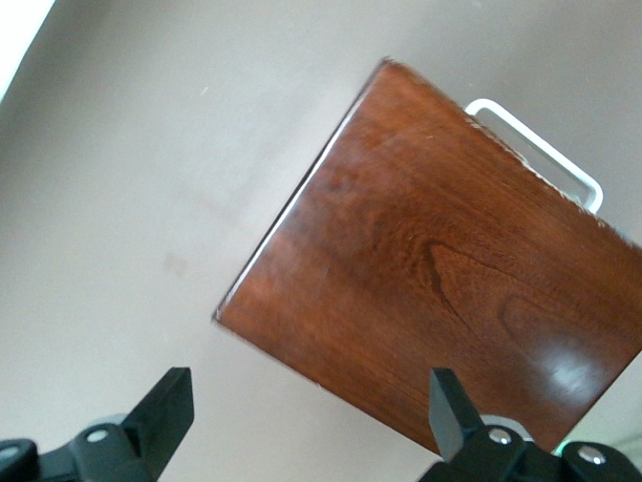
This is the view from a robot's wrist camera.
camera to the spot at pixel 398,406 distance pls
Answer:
37 centimetres.
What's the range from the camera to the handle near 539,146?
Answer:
38 centimetres.
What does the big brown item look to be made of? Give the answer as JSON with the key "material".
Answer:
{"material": "wood"}
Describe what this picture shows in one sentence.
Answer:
A glossy brown board with a visible grain and a white loop sticking out from behind it lies on a pale surface, with two black gripper fingers at the bottom of the view.
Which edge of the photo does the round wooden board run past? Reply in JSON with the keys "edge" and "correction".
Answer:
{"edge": "right", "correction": "The board is not round; it has straight edges and corners."}
